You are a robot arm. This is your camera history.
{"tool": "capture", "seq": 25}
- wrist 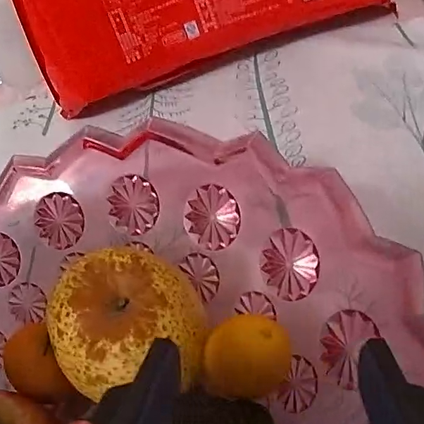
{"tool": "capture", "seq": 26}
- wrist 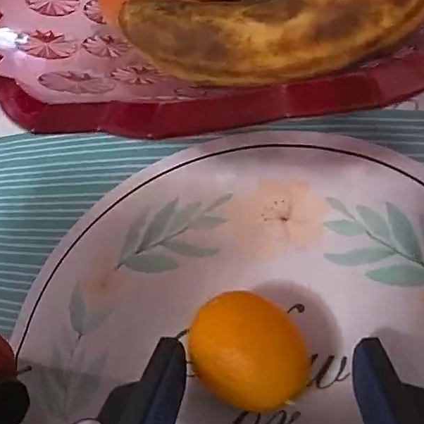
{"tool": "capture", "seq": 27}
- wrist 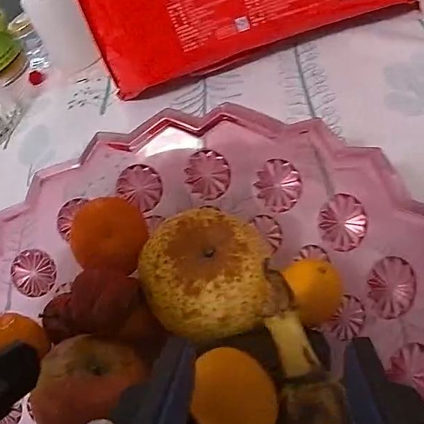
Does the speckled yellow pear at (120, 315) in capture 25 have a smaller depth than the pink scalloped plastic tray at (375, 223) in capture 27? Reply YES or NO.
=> YES
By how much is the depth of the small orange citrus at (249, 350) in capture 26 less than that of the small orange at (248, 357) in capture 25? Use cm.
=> 3.9
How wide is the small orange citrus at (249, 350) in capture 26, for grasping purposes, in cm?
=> 3.7
